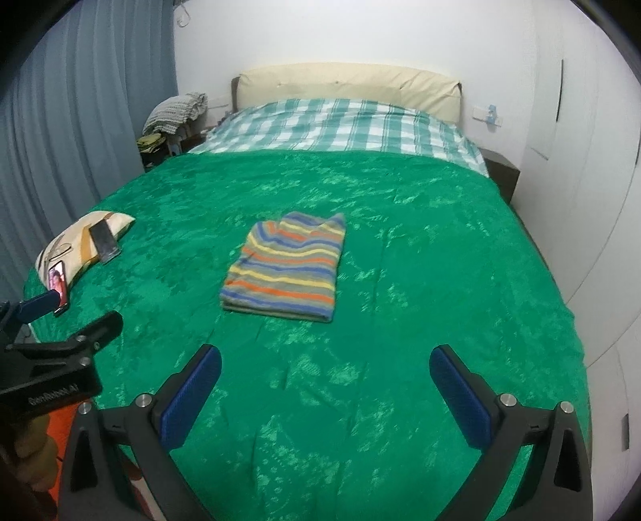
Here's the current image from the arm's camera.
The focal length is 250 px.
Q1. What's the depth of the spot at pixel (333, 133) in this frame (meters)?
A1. I'd say 1.198 m.

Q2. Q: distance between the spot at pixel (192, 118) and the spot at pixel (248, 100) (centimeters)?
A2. About 59.5 cm, straight-line.

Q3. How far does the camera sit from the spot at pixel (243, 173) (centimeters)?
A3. The spot at pixel (243, 173) sits about 84.9 cm away.

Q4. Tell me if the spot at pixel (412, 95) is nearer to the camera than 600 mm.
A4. No.

